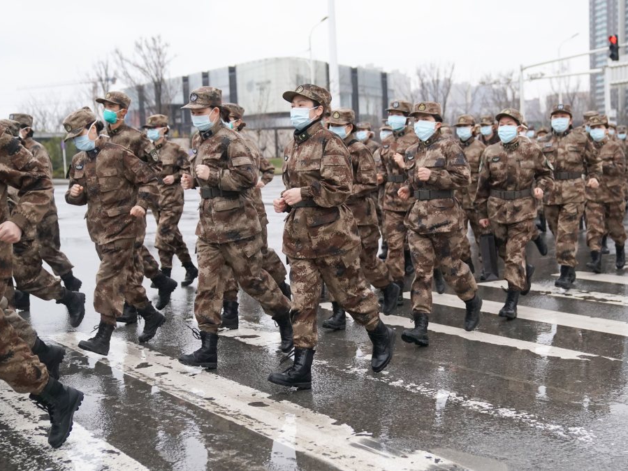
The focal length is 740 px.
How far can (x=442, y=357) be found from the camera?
617 centimetres

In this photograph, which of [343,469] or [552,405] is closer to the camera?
[343,469]

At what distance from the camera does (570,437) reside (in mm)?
4328

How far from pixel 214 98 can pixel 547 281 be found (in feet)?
17.6

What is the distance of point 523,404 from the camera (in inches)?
194

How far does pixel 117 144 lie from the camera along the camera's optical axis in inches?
280

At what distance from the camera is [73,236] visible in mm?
16004

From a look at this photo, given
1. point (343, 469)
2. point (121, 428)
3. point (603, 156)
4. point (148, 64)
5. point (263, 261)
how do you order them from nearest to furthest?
point (343, 469) → point (121, 428) → point (263, 261) → point (603, 156) → point (148, 64)

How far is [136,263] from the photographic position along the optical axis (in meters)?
7.49

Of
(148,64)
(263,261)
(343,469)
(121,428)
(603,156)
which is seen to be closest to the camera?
(343,469)

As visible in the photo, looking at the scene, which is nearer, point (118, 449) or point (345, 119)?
point (118, 449)

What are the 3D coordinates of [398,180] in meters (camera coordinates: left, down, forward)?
(-1.05, -0.68, 9.25)

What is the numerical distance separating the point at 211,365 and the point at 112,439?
1.47 m

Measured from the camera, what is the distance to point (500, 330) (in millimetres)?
7096

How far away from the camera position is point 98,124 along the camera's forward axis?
723 centimetres

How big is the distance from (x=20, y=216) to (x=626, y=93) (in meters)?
71.6

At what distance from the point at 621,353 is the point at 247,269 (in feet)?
10.4

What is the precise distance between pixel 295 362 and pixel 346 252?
0.88m

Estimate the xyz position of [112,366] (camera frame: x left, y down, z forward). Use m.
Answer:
(1.66, 1.08, 6.15)

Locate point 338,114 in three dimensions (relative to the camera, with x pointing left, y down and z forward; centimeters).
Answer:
(-27, -132, 814)

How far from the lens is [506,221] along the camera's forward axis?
788cm

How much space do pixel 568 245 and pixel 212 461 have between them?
6.29 meters

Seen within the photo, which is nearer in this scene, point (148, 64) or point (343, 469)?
point (343, 469)
